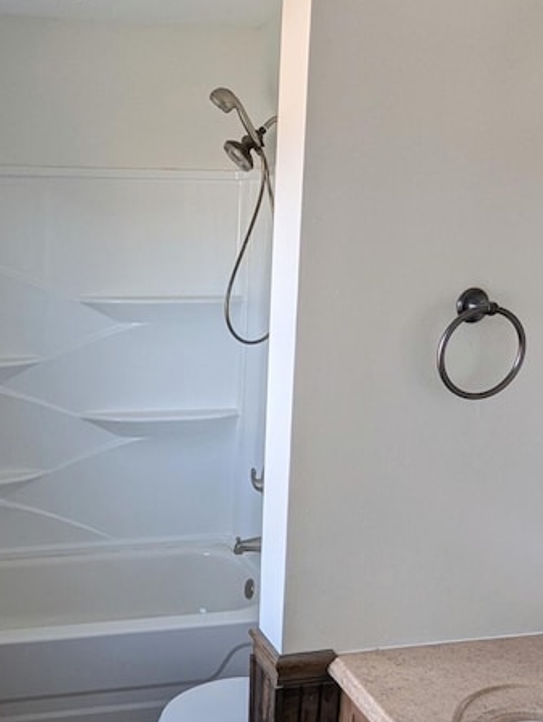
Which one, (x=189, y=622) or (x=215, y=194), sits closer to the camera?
(x=189, y=622)

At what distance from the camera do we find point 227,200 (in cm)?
364

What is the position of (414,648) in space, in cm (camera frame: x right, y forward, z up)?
(29, 177, -58)

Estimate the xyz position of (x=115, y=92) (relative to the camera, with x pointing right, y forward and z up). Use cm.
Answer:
(-59, 344, 99)

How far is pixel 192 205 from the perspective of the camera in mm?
3606

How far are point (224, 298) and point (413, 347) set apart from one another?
203 cm

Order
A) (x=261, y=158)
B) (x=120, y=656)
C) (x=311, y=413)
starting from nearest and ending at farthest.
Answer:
(x=311, y=413) < (x=120, y=656) < (x=261, y=158)

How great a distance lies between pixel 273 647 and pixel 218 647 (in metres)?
1.41

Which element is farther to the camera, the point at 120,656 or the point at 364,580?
the point at 120,656

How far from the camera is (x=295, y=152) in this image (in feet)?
5.28

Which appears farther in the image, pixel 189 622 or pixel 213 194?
pixel 213 194

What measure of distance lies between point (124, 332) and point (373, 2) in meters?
2.22

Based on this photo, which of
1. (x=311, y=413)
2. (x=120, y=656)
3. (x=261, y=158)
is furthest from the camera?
(x=261, y=158)

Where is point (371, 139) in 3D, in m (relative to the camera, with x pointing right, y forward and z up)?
(0.17, 1.62, 0.37)

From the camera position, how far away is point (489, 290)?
173 centimetres

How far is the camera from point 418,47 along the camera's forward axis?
1.62 m

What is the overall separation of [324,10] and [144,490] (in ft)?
8.34

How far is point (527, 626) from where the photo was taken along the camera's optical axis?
1.85 meters

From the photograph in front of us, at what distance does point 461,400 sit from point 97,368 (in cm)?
215

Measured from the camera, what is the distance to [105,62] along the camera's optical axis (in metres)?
3.42

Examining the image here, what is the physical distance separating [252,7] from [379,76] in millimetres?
1759

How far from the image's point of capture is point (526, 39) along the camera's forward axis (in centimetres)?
168

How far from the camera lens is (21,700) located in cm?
286
